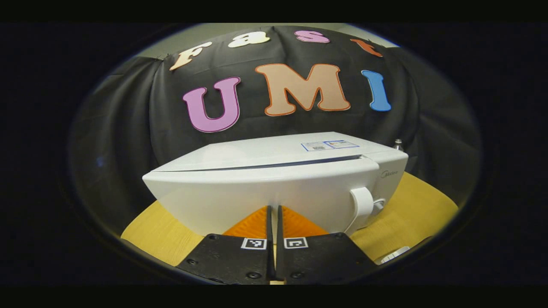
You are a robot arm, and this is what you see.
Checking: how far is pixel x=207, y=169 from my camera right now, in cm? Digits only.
15.3
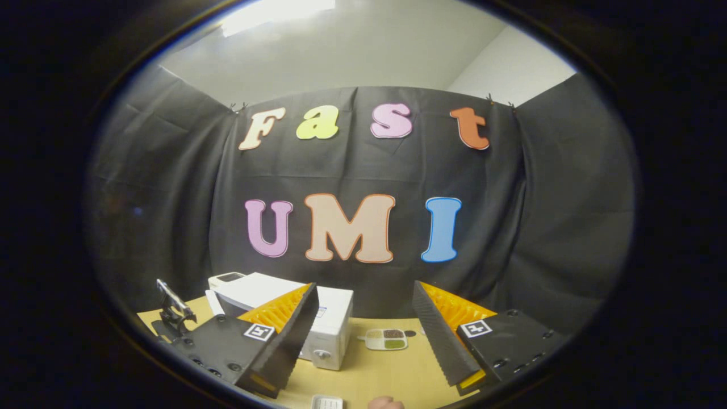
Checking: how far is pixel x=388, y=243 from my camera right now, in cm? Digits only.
70.9
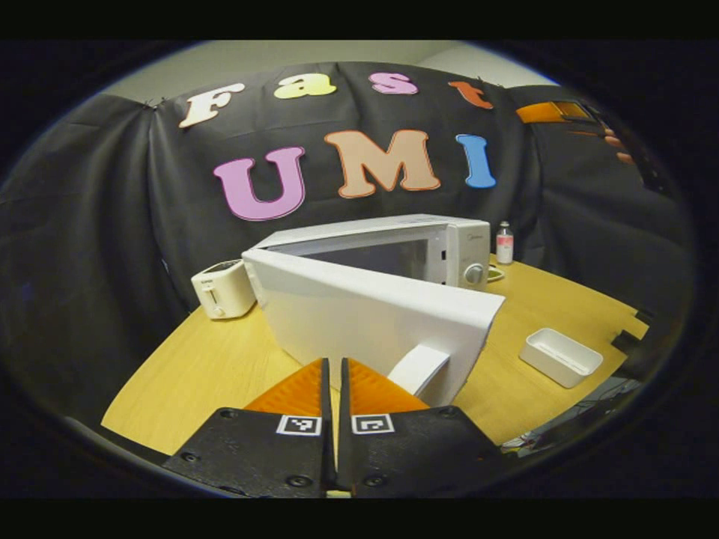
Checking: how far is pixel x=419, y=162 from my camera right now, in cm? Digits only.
70.8
